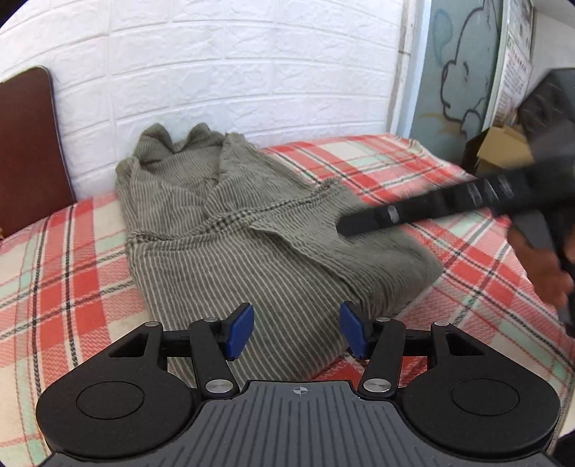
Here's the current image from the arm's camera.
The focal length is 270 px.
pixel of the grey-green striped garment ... column 230, row 230
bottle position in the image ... not in frame
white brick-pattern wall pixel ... column 223, row 72
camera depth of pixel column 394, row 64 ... 60 cm
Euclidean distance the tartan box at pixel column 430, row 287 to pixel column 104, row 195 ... not in view
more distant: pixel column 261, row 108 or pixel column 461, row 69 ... pixel column 461, row 69
